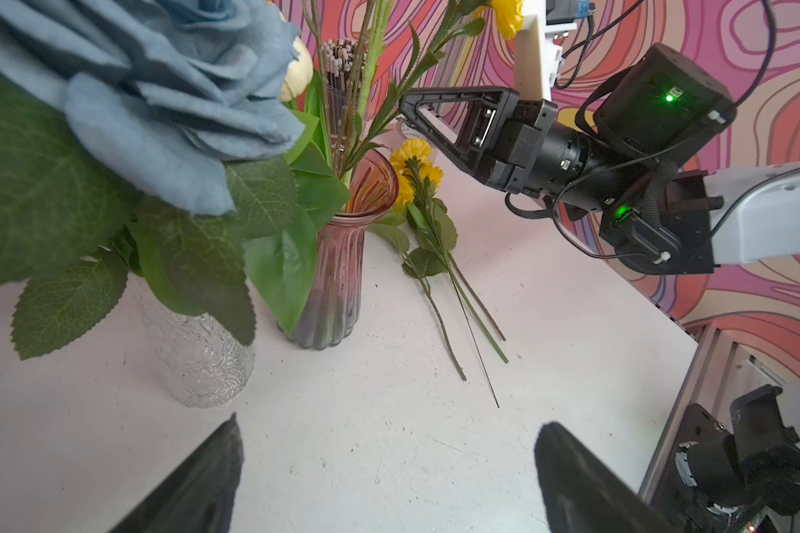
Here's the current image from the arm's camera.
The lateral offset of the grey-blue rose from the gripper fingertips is 52 millimetres left.
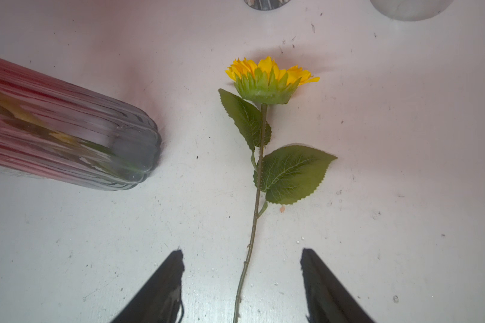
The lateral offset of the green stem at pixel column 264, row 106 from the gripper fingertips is 21 millimetres right.
